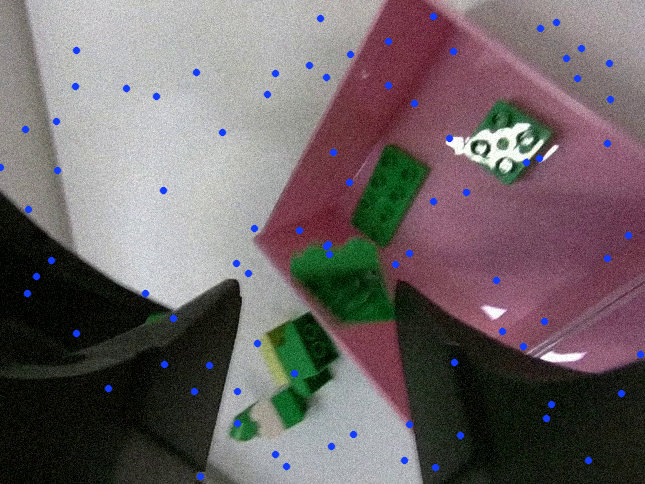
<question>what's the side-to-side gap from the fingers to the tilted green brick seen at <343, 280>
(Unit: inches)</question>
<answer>0.4 to the right</answer>
